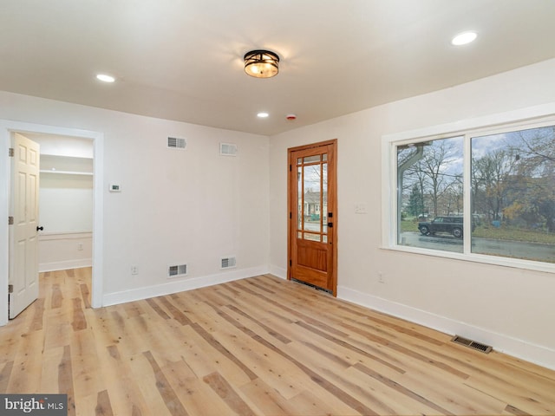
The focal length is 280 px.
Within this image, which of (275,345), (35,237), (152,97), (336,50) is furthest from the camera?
(35,237)

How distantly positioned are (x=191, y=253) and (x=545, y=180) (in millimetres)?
4356

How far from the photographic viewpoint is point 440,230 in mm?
3189

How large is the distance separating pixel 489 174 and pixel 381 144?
120 centimetres

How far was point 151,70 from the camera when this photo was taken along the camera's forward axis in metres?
2.61

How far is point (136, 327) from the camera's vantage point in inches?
123

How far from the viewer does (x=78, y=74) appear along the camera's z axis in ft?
8.89

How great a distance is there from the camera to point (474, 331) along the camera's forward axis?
2793 millimetres

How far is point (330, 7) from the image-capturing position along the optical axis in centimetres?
175

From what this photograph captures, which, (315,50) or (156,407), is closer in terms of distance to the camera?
(156,407)

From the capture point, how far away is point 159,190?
4.19 metres

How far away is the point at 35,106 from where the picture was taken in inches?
130

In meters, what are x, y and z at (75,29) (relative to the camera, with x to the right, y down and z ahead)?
(-1.42, -1.26, 1.98)

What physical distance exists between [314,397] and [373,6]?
8.65 feet

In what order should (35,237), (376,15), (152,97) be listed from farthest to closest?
1. (35,237)
2. (152,97)
3. (376,15)

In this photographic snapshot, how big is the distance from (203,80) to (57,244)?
4.97 m

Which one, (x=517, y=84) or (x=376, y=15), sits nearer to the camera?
(x=376, y=15)

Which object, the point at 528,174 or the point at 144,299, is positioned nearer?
the point at 528,174

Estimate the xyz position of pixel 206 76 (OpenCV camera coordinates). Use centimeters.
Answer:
(-68, -127, 271)

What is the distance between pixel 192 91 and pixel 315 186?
2.30 m

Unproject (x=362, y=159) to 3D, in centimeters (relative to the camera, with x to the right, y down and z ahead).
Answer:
(114, -65, 379)

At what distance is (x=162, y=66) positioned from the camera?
98.9 inches

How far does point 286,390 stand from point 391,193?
2.51m
